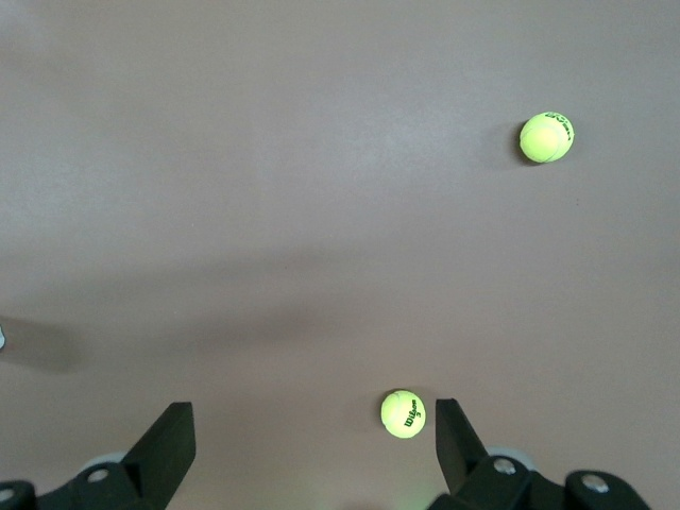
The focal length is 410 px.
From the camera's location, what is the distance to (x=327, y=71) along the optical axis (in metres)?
0.582

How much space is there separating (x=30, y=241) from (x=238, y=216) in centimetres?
32.6

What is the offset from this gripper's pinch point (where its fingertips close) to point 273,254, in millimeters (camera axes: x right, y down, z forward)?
(-94, -63, 464)

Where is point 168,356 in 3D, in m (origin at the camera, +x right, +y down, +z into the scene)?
(-0.280, 0.160, 0.657)

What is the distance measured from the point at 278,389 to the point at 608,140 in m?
0.627

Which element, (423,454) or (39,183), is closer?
(39,183)

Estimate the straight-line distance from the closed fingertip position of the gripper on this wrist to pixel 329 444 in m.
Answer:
0.577

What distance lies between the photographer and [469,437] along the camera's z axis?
0.120m

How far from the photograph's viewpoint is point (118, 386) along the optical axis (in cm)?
66.6

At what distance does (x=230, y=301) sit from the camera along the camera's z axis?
2.101 ft

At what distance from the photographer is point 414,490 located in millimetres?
696

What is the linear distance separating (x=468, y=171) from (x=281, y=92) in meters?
0.294

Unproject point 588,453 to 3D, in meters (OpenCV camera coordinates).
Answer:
(0.410, 0.328, 0.680)

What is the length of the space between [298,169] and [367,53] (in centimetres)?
18.9

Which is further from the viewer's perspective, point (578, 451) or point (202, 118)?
point (578, 451)

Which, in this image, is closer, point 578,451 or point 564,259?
point 564,259

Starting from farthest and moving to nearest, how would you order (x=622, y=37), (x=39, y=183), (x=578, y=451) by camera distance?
(x=578, y=451), (x=39, y=183), (x=622, y=37)

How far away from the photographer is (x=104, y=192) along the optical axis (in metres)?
0.613

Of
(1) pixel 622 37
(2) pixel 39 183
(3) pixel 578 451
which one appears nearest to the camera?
(1) pixel 622 37

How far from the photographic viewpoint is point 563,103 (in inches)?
23.06

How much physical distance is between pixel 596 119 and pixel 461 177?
0.687 ft

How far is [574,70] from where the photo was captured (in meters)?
0.578

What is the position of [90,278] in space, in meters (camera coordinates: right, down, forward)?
(-0.392, 0.035, 0.635)

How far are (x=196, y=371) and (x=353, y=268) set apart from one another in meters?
0.305

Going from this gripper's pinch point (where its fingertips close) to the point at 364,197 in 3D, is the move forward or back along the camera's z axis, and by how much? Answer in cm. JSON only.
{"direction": "forward", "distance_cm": 44.8}

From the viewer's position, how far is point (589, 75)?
579mm

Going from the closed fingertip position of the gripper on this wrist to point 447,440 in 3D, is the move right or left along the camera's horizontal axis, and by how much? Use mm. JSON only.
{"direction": "right", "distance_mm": 47}
